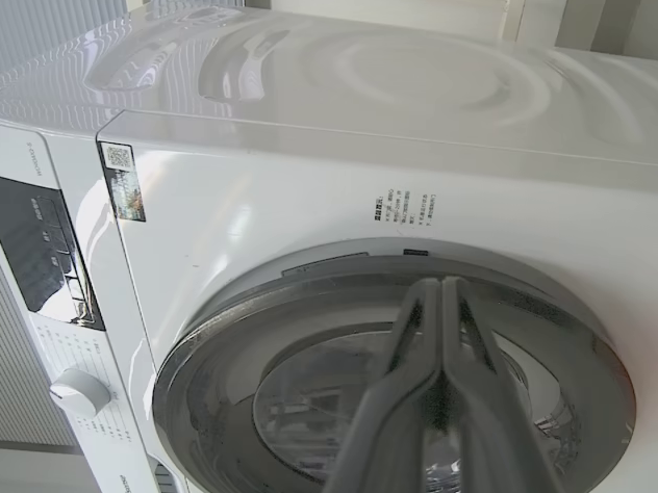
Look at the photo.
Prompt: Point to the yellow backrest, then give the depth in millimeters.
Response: I can't tell, because I don't see any yellow backrest.

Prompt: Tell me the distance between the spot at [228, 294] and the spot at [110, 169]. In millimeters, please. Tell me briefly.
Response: distance from the spot at [228, 294] to the spot at [110, 169] is roughly 135 millimeters

